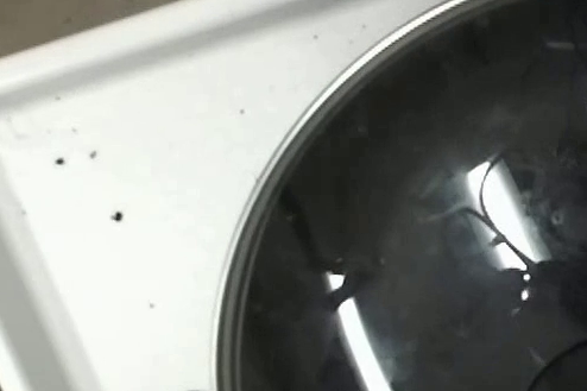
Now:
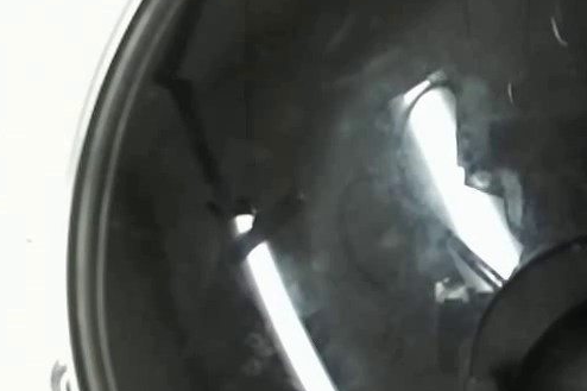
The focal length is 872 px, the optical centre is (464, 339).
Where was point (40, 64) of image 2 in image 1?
[164, 165]
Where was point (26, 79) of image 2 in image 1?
[152, 176]
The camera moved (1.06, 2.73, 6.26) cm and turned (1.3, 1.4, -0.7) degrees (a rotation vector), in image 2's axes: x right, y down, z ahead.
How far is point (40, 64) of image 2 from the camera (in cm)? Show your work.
In image 1: (164, 165)
Lens distortion: small
Without the rotation = (164, 165) rotated by (-1.3, -1.4, 0.7) degrees = (143, 180)
Parallax in y = 180 - 64 = 116 px
Pixels from centre = 180 - 339 = -159 px
Depth = (focal length * move down - pixels from centre * move ahead) / parallax = (872 * 2.73 - (-159) * 6.26) / 116 = (2380.56 - (-995.34)) / 116 = 3375.9 / 116 = 29.1 cm
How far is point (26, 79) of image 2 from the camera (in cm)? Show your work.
In image 1: (152, 176)
Lens distortion: small
Without the rotation = (152, 176) rotated by (-1.3, -1.4, 0.7) degrees = (131, 191)
Parallax in y = 191 - 79 = 112 px
Pixels from centre = 191 - 339 = -148 px
Depth = (focal length * move down - pixels from centre * move ahead) / parallax = (872 * 2.73 - (-148) * 6.26) / 112 = (2380.56 - (-926.48)) / 112 = 3307.04 / 112 = 29.5 cm
